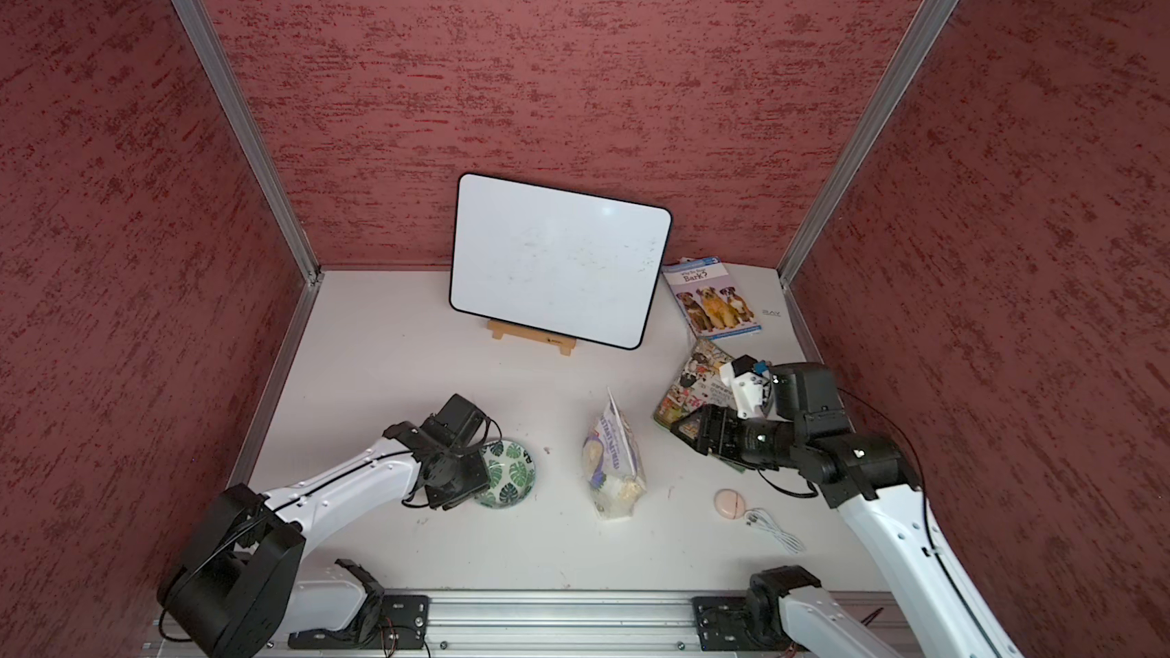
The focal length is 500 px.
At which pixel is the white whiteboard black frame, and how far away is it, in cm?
(579, 269), 97.5 cm
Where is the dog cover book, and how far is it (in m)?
(714, 308), 1.131 m
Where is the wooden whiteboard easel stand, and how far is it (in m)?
(567, 346), 1.051 m
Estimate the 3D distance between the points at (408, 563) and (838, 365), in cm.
95.7
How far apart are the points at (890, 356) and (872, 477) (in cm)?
54.8
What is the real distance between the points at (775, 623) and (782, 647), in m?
0.127
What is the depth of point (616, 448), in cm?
76.1
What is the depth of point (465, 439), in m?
0.717
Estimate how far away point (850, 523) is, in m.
0.493
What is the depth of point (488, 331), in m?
1.089
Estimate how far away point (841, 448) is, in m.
0.505
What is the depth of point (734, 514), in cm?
84.8
